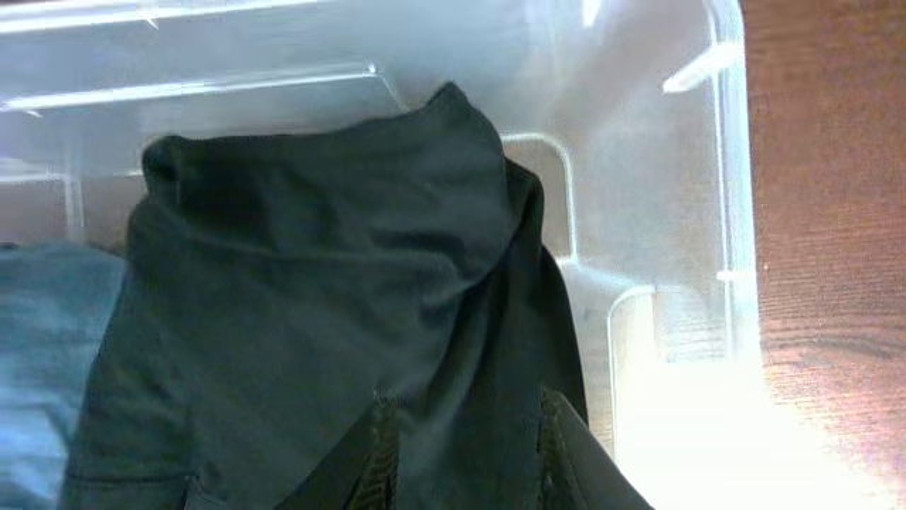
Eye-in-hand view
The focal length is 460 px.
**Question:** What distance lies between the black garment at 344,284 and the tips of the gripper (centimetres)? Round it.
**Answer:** 11

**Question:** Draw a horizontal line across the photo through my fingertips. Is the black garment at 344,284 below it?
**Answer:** no

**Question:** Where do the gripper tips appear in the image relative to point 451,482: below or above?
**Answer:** above

